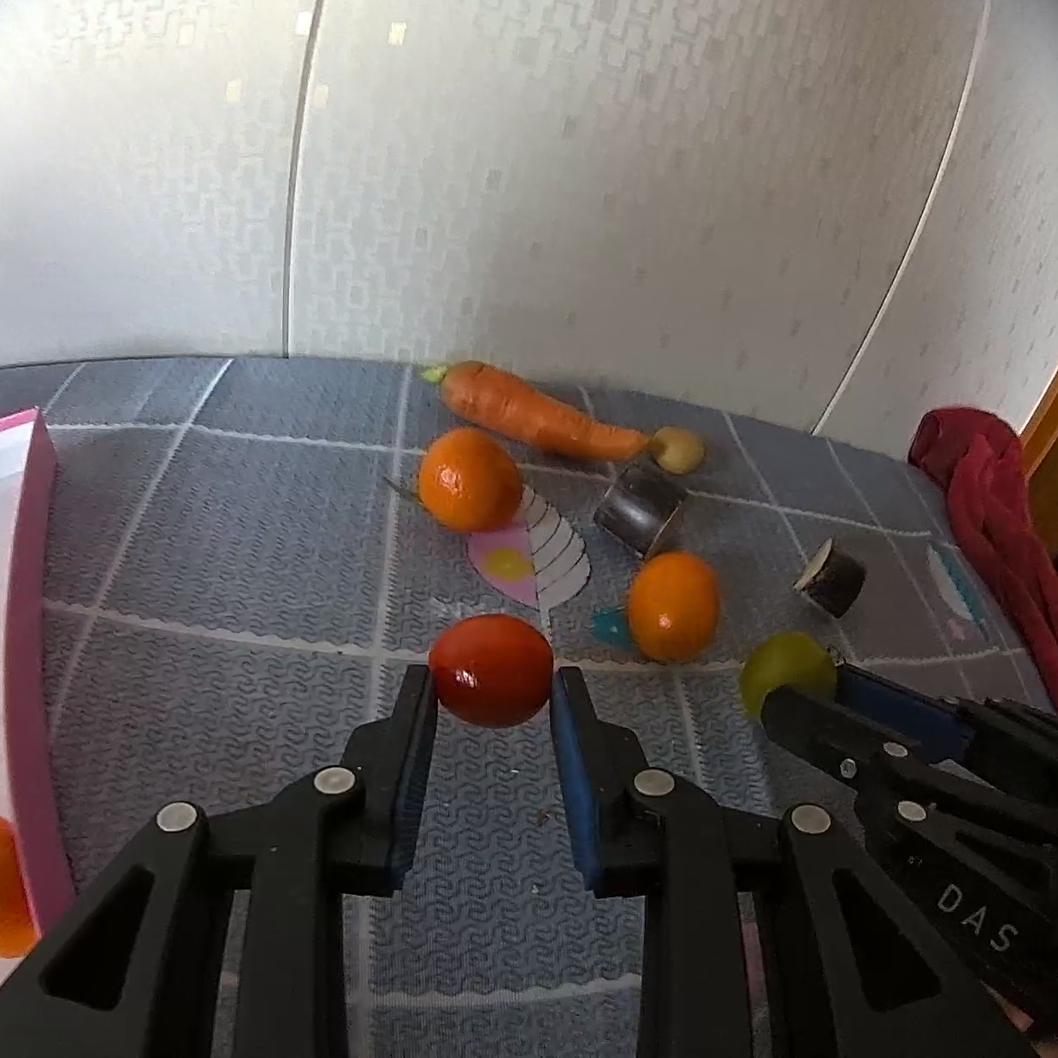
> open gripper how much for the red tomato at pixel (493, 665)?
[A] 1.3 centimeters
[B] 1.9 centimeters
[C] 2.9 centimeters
C
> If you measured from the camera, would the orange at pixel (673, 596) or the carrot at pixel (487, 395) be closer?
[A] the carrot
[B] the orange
B
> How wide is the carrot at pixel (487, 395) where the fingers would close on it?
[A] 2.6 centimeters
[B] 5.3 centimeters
A
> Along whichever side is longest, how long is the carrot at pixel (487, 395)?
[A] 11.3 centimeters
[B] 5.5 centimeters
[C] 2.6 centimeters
A
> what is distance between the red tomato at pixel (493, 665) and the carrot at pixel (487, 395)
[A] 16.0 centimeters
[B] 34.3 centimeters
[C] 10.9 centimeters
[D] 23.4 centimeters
A
